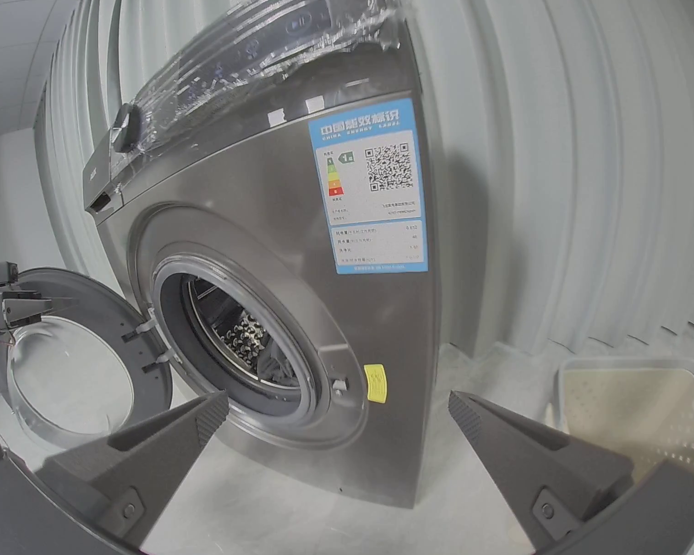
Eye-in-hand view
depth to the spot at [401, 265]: 164 mm.
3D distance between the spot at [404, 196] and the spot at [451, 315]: 783 mm.
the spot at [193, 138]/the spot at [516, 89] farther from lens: The spot at [516, 89].
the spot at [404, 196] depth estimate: 143 mm.
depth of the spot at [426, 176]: 136 mm.
